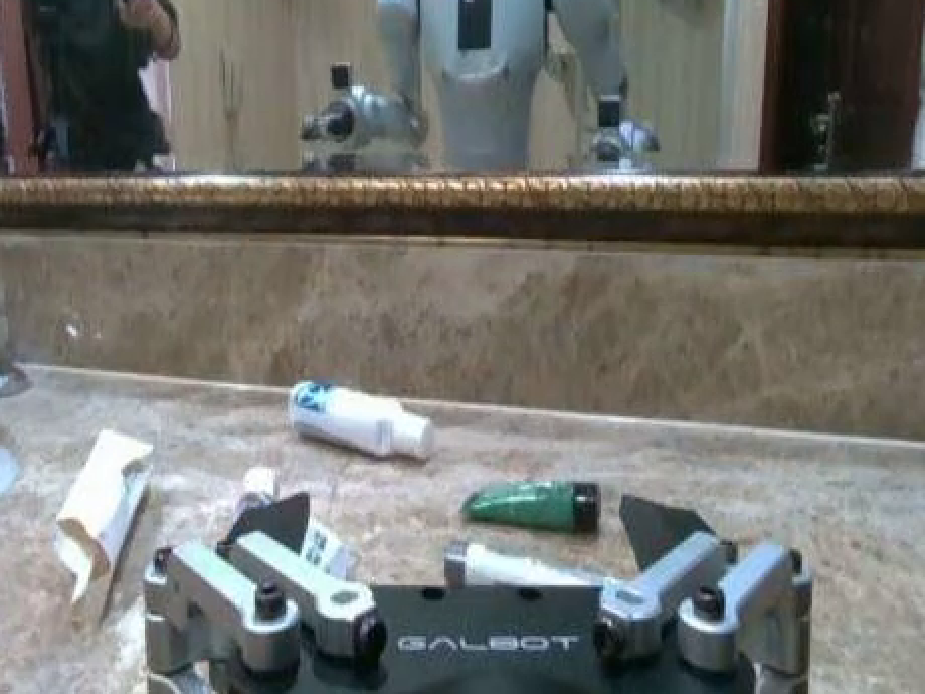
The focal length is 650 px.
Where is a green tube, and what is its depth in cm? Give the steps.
Location: (562, 507)
Endpoints: (467, 500), (598, 509)
Span in pixels = √((598 − 467)² + (509 − 500)²) = 131 px
True span ≈ 9.2 cm
Distance = focal length × true span ÷ span in pixels = 650 × 9.2 ÷ 131 = 45.6 cm
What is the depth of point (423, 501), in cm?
49.6
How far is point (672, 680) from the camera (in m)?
0.119
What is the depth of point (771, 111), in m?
1.482
